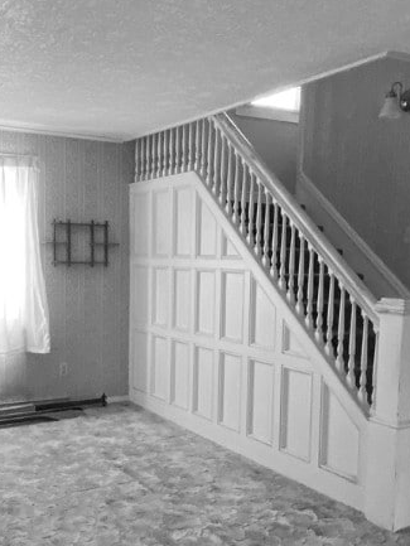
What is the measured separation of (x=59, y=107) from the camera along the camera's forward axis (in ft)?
16.0

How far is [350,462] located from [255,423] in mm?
942

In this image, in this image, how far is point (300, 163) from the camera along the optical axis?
6.44 meters

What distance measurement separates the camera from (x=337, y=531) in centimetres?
342

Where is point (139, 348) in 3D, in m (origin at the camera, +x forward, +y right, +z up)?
(6.25, -0.64, -0.73)

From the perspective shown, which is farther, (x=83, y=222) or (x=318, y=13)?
(x=83, y=222)

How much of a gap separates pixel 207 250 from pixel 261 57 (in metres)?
1.87

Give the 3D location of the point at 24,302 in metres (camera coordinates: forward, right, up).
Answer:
(5.71, -1.61, -0.26)

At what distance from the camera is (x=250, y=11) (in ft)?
9.85

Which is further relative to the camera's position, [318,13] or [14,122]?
[14,122]

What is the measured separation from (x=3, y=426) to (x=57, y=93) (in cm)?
270

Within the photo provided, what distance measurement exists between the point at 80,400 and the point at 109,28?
3707mm

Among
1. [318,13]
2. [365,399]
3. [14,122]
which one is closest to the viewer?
[318,13]

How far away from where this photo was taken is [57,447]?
4768 mm

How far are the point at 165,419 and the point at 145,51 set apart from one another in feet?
10.8

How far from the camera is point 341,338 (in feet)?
12.9

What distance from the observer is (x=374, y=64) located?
5.79 meters

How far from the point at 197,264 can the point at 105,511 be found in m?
2.33

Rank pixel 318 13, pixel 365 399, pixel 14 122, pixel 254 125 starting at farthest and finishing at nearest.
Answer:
pixel 254 125 → pixel 14 122 → pixel 365 399 → pixel 318 13

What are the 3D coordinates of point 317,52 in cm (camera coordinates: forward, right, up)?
(362, 58, 115)

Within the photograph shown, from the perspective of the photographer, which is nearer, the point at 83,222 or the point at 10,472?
the point at 10,472

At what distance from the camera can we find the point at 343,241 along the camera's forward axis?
5.64 metres

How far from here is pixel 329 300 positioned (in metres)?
4.01
